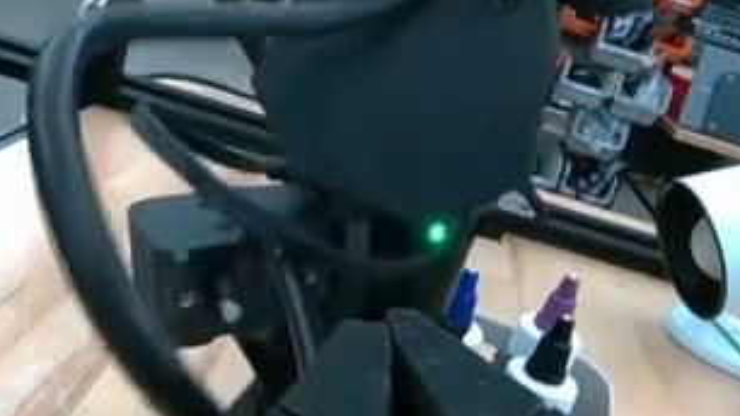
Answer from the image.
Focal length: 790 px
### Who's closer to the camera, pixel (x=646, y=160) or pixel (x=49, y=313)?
The nearer one is pixel (x=49, y=313).

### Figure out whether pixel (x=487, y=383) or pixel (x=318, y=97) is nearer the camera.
Pixel (x=487, y=383) is the nearer one.

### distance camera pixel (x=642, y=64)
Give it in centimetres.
220.8 centimetres or so.

